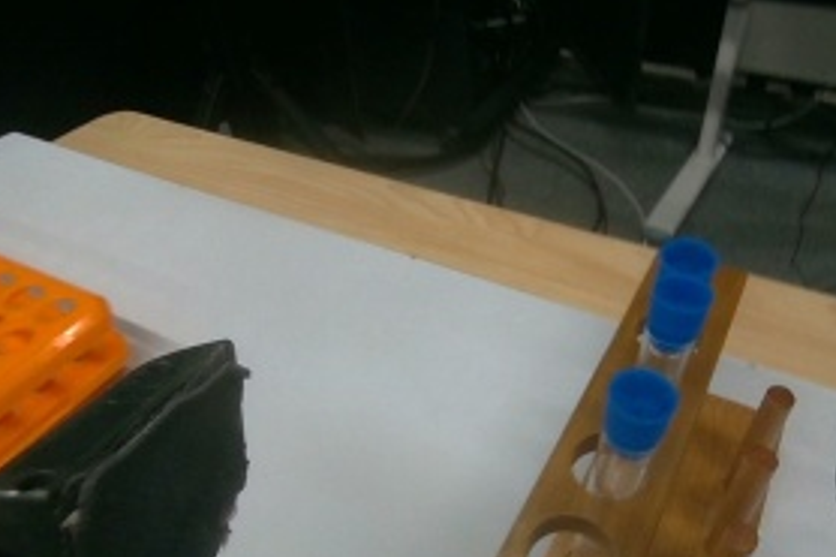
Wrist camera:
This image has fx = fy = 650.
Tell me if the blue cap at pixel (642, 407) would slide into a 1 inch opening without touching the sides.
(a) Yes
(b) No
a
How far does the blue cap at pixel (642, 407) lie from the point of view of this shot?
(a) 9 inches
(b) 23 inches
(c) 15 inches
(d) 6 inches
d
